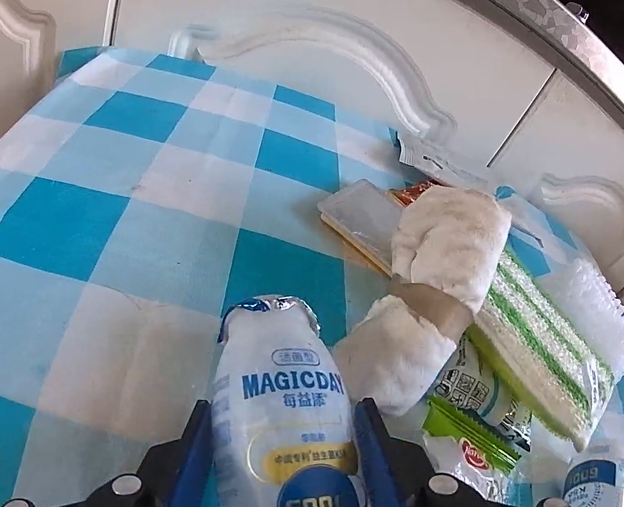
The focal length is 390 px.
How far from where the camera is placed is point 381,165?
0.302 m

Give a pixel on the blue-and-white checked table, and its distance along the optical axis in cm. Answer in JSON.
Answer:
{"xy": [50, 253], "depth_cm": 14.0}

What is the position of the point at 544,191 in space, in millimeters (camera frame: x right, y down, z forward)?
(290, -86, 424)

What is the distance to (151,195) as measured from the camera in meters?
0.185

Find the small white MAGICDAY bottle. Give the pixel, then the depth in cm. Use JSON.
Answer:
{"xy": [288, 469], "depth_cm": 8.5}

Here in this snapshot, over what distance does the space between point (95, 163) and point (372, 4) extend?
261 mm

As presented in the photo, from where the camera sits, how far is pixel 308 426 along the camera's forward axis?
92 mm

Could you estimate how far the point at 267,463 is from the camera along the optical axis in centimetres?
8.6

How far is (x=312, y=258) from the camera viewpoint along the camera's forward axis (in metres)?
0.199

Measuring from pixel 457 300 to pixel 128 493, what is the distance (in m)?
0.125

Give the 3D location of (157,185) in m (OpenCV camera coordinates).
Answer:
(-0.079, -0.037, 0.192)

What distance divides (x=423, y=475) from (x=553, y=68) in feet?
1.342

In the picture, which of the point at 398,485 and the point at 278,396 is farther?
the point at 278,396

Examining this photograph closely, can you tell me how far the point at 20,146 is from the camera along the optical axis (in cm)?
17.4

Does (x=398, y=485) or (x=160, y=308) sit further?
(x=160, y=308)

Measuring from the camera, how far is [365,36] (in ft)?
1.024

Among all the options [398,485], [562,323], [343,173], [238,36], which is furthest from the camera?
[238,36]

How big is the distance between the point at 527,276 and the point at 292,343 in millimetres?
171

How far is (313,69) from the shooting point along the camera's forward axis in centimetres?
33.6
